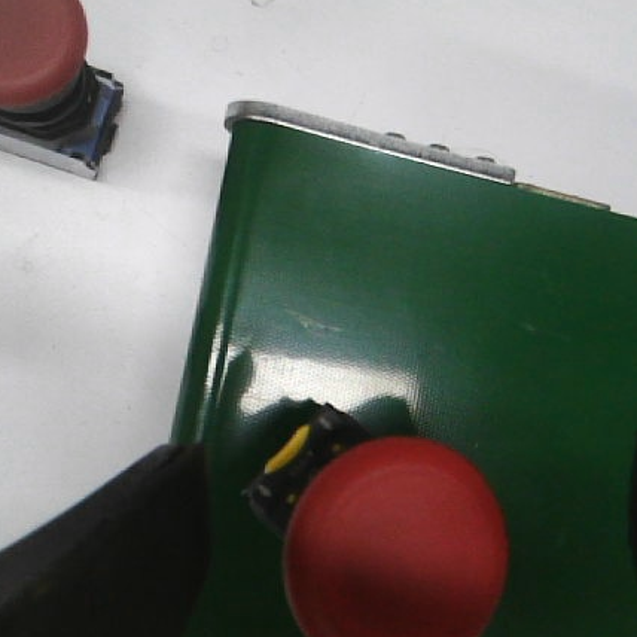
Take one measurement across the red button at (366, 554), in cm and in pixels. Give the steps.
True span: about 4.0 cm
Edge pixels: (298, 623), (464, 457)
Apparent span = sqrt((464 - 298)^2 + (623 - 457)^2) = 235 px
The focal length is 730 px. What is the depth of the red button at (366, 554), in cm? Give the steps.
Depth = focal length * true span / apparent span = 730 * 4.0 / 235 = 12.4 cm
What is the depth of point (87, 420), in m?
0.239
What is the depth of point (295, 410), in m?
0.190
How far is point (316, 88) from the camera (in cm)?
26.6
